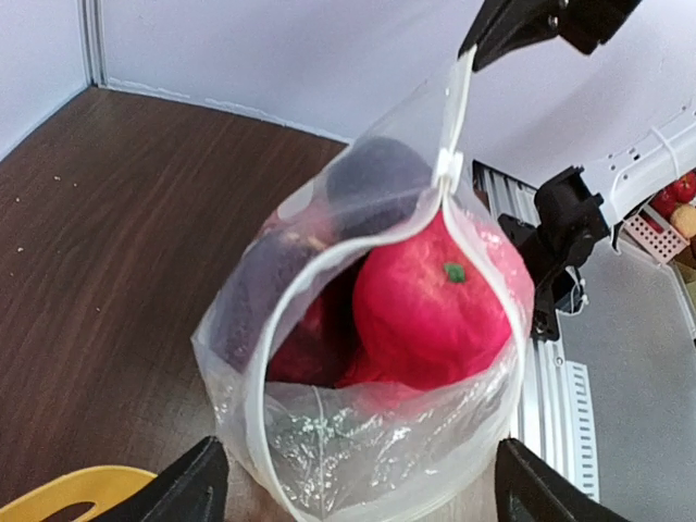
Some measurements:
Input: Which is closest to the camera between the surface at (596, 405) and the surface at (581, 138)? Answer in JSON.
Output: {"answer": "surface at (596, 405)"}
Input: How much farther into the scene does the surface at (195, 207) lie than the surface at (174, 332), in cm? Answer in JSON.
Output: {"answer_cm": 8}
Input: How far back from the lens is the surface at (368, 305), in cm? Answer in JSON.
Output: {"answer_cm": 13}
Input: the camera and the surface at (213, 59) less than 20 cm apart? Answer in JSON.
Output: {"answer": false}
Input: How much distance separates the camera from the surface at (106, 66), in cm? Answer in JSON.
Output: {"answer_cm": 49}
Input: How much distance lies between the surface at (195, 207) and the surface at (368, 305), point to point, in cm? Answer in JSON.
Output: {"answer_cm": 31}
Input: What distance separates the surface at (106, 66) from the surface at (174, 332), in cm? Answer in JSON.
Output: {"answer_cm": 56}
